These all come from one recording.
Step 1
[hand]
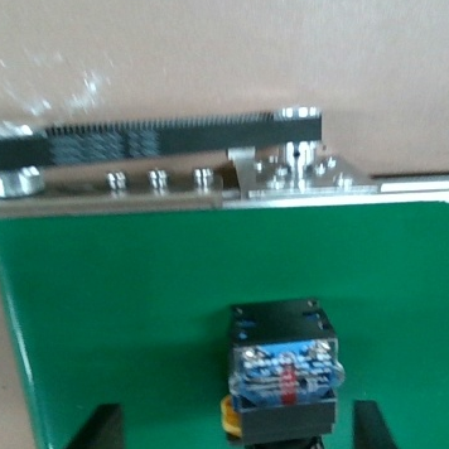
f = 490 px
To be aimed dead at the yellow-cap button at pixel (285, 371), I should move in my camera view up.
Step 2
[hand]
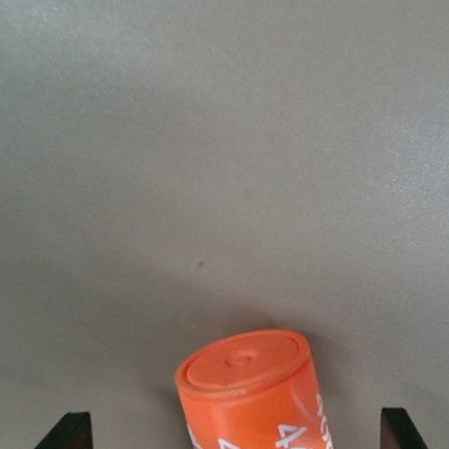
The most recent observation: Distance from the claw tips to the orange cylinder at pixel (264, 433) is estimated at 2.1 centimetres.
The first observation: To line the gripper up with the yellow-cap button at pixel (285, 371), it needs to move 1.5 centimetres to the right.
